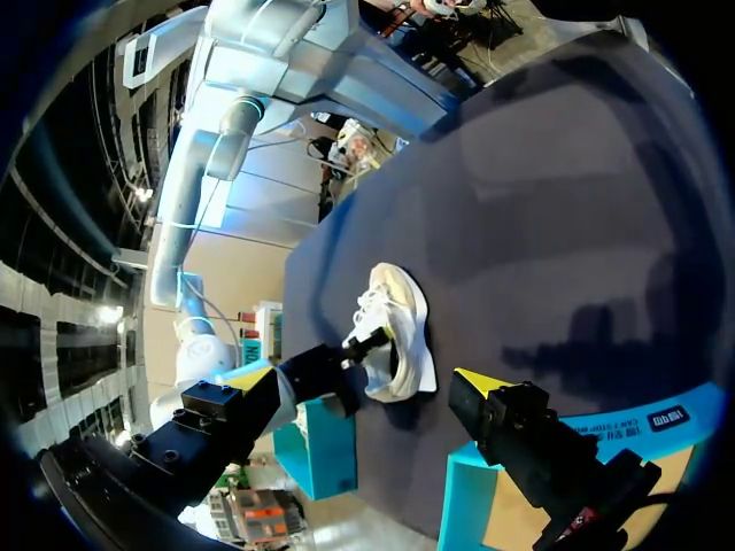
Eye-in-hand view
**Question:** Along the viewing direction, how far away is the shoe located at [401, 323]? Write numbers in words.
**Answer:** forty-two centimetres

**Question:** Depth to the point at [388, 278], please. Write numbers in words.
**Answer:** forty-six centimetres

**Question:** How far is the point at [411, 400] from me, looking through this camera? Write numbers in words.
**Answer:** forty-four centimetres

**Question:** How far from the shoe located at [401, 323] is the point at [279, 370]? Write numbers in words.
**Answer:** twenty-two centimetres

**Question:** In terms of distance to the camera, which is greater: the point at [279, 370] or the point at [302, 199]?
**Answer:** the point at [302, 199]

